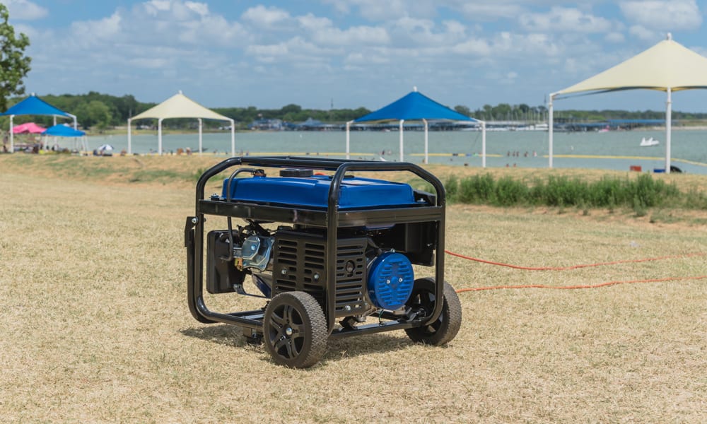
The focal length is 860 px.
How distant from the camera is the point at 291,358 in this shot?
5.70 metres

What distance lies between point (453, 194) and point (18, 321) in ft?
47.4

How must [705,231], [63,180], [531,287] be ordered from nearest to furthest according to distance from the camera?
[531,287]
[705,231]
[63,180]

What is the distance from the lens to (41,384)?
17.1ft

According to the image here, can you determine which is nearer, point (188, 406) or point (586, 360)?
point (188, 406)

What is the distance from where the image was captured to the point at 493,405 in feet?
16.5

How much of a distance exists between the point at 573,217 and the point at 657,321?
10.4 metres

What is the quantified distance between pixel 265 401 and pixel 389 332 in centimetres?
218

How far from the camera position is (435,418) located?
188 inches

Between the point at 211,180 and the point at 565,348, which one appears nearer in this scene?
the point at 565,348

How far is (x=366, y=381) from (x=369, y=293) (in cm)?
74

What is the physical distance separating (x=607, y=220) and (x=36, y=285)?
11965 mm

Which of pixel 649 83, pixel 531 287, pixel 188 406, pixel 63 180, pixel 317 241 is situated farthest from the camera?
pixel 63 180

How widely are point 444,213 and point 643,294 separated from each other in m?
3.51

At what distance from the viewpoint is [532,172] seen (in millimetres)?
21750

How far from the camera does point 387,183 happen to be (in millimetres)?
6180

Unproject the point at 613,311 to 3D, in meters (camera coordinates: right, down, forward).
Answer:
(2.36, 0.91, 7.86)

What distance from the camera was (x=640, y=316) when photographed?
763 cm

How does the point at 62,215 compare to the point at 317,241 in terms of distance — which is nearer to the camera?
the point at 317,241

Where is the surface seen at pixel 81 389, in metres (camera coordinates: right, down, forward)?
(-1.62, 1.06, 5.16)

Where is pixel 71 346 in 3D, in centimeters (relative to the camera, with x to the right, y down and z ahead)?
(-202, 96, 619)

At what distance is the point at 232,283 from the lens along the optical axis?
667 cm

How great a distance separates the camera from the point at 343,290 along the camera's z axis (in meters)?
5.84
